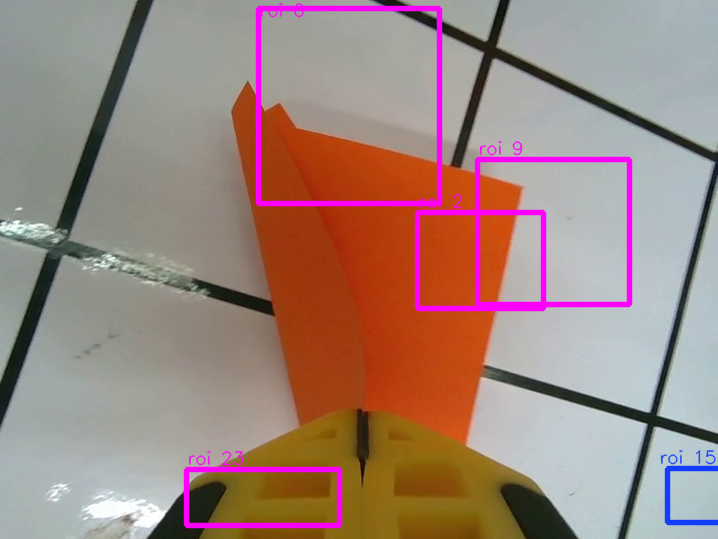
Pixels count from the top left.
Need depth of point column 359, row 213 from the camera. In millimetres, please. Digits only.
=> 128
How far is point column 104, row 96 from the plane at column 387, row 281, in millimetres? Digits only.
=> 92
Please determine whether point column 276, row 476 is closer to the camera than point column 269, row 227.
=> yes
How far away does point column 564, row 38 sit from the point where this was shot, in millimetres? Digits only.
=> 149
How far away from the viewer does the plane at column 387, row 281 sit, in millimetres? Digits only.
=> 129
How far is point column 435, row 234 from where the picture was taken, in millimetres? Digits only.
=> 129
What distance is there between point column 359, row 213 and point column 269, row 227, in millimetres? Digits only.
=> 26
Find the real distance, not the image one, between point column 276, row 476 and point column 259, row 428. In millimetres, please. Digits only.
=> 60
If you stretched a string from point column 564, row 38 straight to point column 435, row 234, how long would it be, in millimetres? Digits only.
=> 86
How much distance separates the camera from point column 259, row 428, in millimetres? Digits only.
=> 127
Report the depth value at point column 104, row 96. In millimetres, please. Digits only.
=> 118
